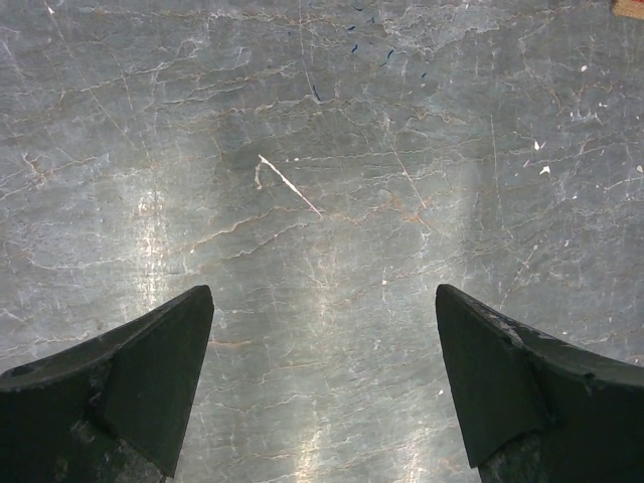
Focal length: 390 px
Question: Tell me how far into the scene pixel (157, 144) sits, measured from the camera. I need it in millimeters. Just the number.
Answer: 268

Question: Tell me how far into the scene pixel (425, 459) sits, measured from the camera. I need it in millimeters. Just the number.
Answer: 406

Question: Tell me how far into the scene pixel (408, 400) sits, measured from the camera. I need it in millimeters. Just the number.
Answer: 380

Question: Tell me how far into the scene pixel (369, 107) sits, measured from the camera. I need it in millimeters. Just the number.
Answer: 298

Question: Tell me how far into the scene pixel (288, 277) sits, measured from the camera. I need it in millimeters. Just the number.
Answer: 316

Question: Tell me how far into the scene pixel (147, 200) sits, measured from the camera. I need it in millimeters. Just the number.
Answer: 276

